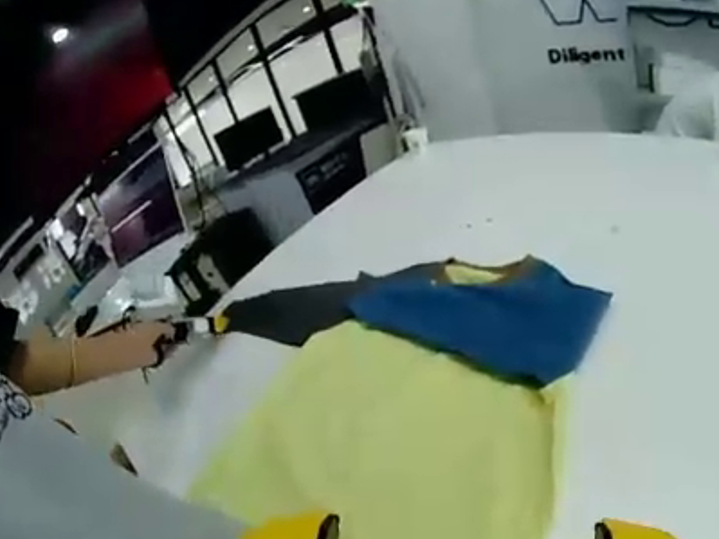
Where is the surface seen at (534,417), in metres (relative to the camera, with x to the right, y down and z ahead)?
(0.082, 0.070, 0.158)

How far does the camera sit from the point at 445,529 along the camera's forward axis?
139 millimetres

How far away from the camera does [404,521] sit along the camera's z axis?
14.9 cm

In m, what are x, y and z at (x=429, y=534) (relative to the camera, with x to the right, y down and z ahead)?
(0.027, 0.119, 0.140)

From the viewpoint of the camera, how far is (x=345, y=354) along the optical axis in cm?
22.8

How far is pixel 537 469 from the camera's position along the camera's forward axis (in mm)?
141

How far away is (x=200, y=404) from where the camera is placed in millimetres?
251

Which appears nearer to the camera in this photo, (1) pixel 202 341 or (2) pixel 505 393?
(2) pixel 505 393

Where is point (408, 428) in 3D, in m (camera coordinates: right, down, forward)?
(0.023, 0.079, 0.179)

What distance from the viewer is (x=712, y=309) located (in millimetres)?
154

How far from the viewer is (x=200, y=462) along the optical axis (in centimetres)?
21.8

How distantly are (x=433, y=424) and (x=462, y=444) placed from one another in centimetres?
1.8

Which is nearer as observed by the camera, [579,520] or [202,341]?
[579,520]

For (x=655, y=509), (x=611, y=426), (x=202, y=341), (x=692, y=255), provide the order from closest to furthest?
(x=655, y=509) → (x=611, y=426) → (x=692, y=255) → (x=202, y=341)

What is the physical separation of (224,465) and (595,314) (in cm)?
24.0

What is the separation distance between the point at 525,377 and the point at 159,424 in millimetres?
268

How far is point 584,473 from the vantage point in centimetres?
13.1

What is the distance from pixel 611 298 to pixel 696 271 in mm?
70

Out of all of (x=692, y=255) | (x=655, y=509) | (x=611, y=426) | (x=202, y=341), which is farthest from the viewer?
(x=202, y=341)

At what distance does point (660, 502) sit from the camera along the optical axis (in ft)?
0.345

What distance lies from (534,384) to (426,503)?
80mm

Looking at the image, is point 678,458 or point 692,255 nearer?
point 678,458

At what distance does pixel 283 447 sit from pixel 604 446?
17.2 centimetres
